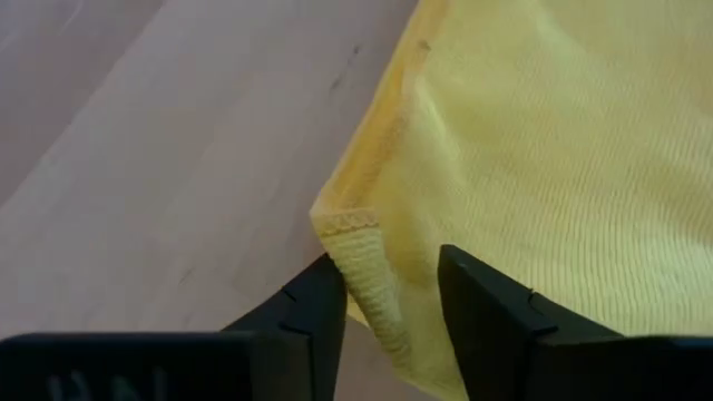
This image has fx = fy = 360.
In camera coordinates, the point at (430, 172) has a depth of 13 centimeters.
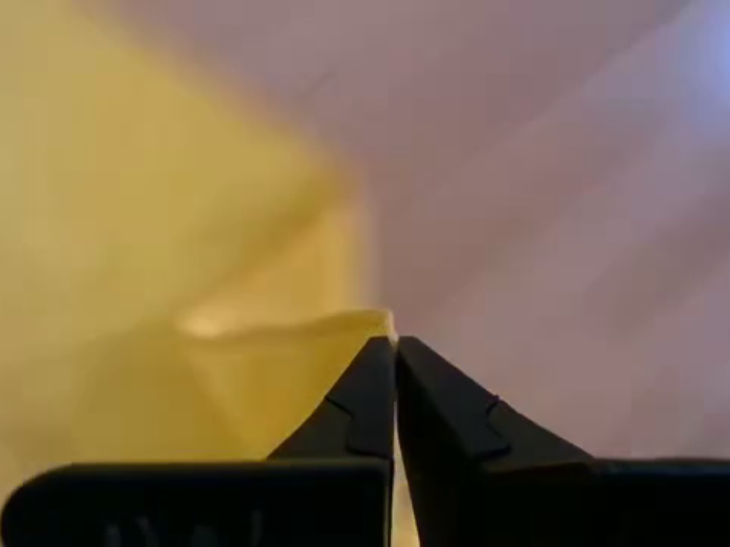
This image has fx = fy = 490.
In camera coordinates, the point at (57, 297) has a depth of 17 centimeters.
